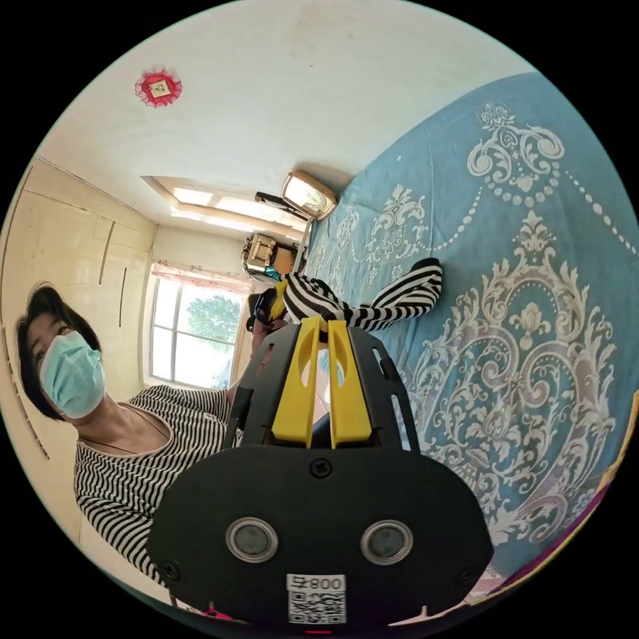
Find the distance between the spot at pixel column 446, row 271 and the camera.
15.0 inches

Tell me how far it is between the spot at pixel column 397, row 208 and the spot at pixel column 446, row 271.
15.1 inches

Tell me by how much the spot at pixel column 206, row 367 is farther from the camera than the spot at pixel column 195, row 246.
41.6 inches

